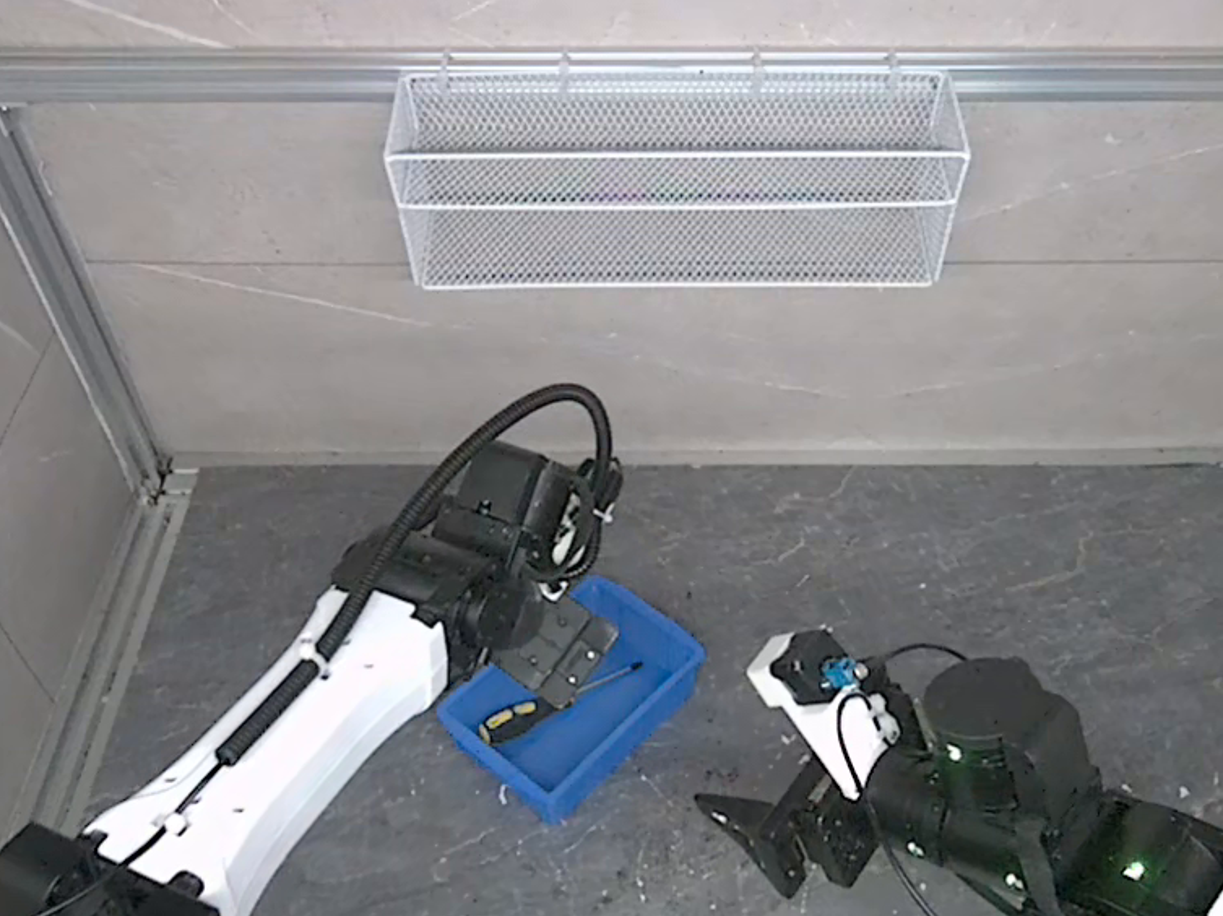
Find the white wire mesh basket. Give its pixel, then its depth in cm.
(488, 198), 95.9 cm
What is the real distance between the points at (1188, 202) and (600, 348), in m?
0.55
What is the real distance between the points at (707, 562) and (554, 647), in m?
0.39
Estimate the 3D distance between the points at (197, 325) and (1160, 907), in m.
0.98
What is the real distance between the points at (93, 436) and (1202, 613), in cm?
109.8
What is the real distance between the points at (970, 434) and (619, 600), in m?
0.44
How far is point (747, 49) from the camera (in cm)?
93.1
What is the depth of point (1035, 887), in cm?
57.0
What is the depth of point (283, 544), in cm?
116.7
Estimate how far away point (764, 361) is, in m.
1.19
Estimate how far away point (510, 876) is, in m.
0.94
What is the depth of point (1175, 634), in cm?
111.3
